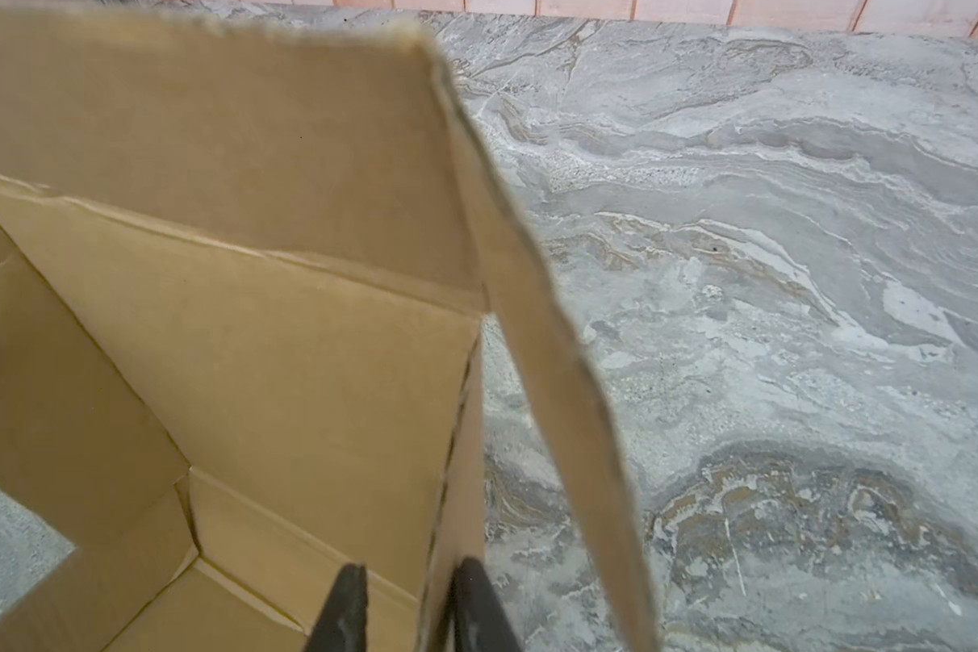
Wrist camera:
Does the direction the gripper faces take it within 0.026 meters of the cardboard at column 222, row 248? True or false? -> false
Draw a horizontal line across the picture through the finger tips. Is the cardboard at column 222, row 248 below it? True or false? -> False.
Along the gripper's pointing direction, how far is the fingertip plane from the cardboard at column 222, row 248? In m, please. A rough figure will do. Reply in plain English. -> Along the tool axis, the cardboard at column 222, row 248 sits beyond the tool tip by 0.04 meters.
